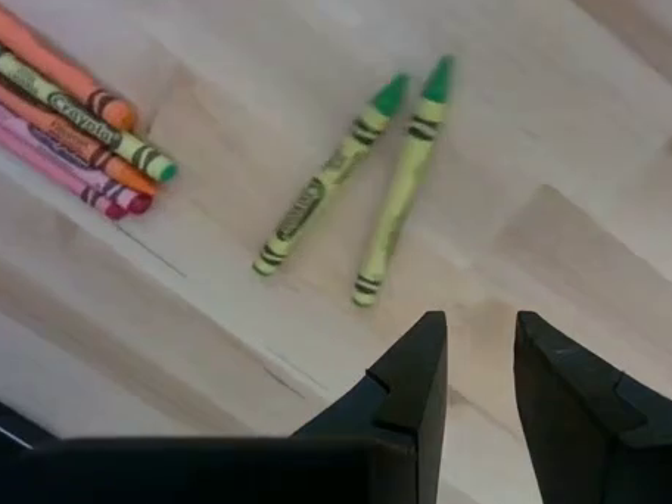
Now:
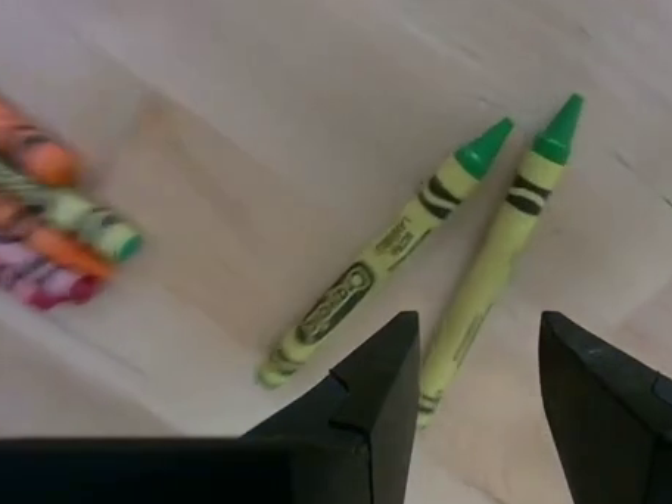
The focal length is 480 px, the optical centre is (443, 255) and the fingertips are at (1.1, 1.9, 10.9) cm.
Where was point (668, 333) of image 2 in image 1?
[540, 234]
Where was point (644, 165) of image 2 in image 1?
[504, 102]
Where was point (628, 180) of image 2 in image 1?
[494, 114]
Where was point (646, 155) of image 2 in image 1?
[504, 95]
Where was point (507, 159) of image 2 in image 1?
[406, 101]
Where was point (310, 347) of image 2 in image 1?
[286, 243]
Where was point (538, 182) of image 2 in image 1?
[429, 117]
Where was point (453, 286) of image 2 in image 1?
[380, 193]
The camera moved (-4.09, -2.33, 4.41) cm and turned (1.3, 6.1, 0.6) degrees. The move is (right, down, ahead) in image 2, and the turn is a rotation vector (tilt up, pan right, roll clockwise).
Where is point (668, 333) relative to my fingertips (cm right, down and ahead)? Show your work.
Match in image 1: (540, 234)
Lens distortion: small
Corrected for the turn = (540, 234) rotated by (-1.3, -6.1, -0.6) degrees = (488, 244)
Shift in x = 488 - 668 = -180 px
Pixels from centre = 488 - 443 = 45 px
Depth = (focal length * move right - pixels from centre * move ahead) / shift = (480 * (-4.09) - 45 * 4.41) / (-180) = (-1963.2 - 198.45) / (-180) = -2161.65 / (-180) = 12.0 cm
Right of the camera = (x - centre x) * depth / focal length = (668 - 443) * 12.0 / 480 = 5.6 cm
Down from the camera = (y - centre y) * depth / focal length = (333 - 255) * 12.0 / 480 = 1.9 cm
Offset = (right, down, depth) - fingertips = (5.6, 1.9, 12.0) - (1.1, 1.9, 10.9) = (4.5, 0.0, 1.1) cm
Is that point where the fingertips would close? maybe
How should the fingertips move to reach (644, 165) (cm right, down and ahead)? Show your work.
Match in image 1: (504, 102)
Lens distortion: small
Corrected for the turn = (504, 102) rotated by (-1.3, -6.1, -0.6) degrees = (451, 115)
Shift in x = 451 - 644 = -193 px
Pixels from centre = 451 - 443 = 8 px
Depth = (focal length * move right - pixels from centre * move ahead) / shift = (480 * (-4.09) - 8 * 4.41) / (-193) = (-1963.2 - 35.28) / (-193) = -1998.48 / (-193) = 10.4 cm
Right of the camera = (x - centre x) * depth / focal length = (644 - 443) * 10.4 / 480 = 4.4 cm
Down from the camera = (y - centre y) * depth / focal length = (165 - 255) * 10.4 / 480 = -1.9 cm
Offset = (right, down, depth) - fingertips = (4.4, -1.9, 10.4) - (1.1, 1.9, 10.9) = (3.3, -3.8, -0.5) cm
Is that point where the fingertips would close? no
